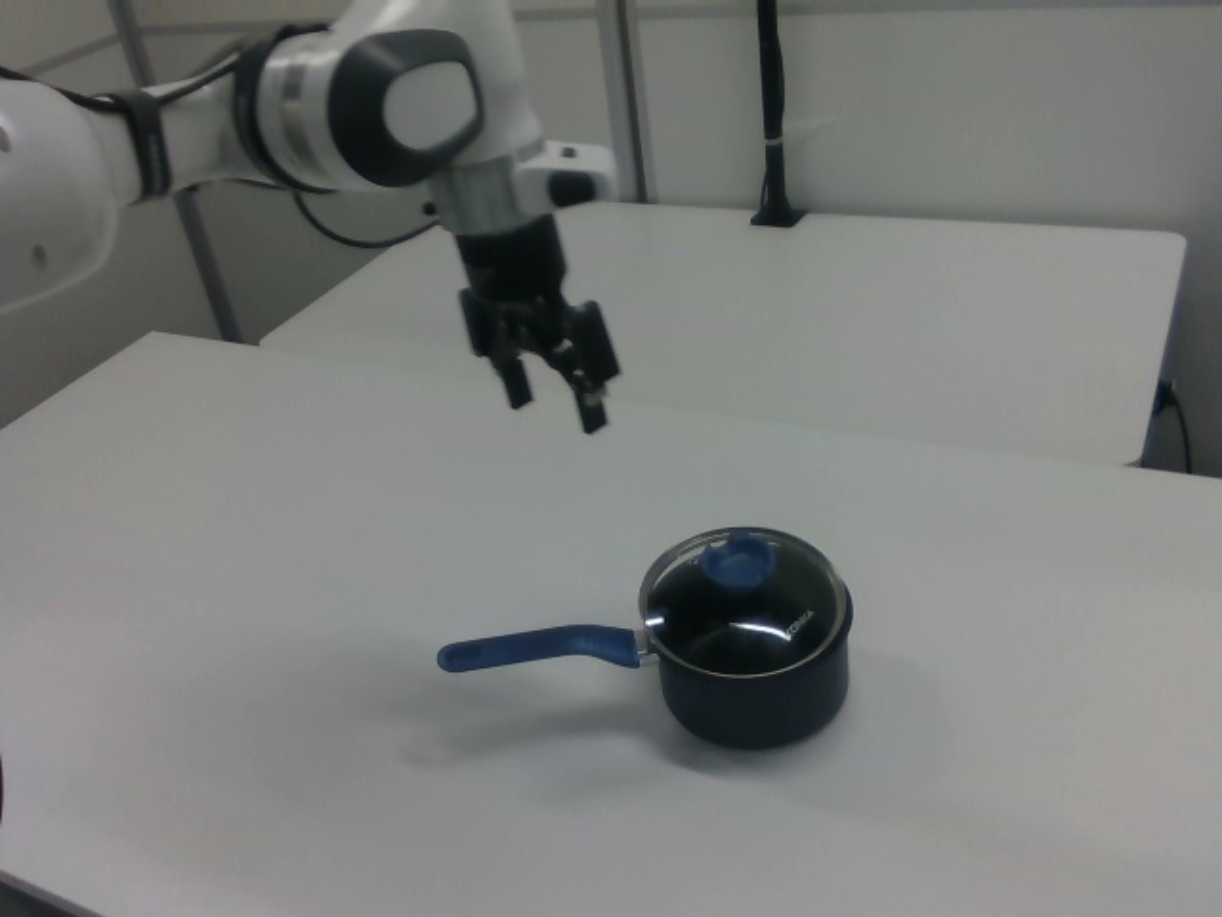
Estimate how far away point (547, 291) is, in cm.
83.0
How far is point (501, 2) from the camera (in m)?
0.751
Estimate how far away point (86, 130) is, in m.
0.571
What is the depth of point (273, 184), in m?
0.774
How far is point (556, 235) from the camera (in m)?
0.831
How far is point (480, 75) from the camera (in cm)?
74.5
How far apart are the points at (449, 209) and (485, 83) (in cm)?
9.1
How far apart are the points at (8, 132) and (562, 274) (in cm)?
39.2
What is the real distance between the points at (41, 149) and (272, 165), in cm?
21.4
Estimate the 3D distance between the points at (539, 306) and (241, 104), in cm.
23.8
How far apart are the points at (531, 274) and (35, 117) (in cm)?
35.0
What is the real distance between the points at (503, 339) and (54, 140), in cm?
38.6
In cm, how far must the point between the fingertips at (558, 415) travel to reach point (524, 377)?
4.9
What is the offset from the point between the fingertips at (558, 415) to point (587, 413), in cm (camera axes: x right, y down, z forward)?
2.4, 0.0, -4.7
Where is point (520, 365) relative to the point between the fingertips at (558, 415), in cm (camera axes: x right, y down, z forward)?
-3.2, -4.1, 1.9
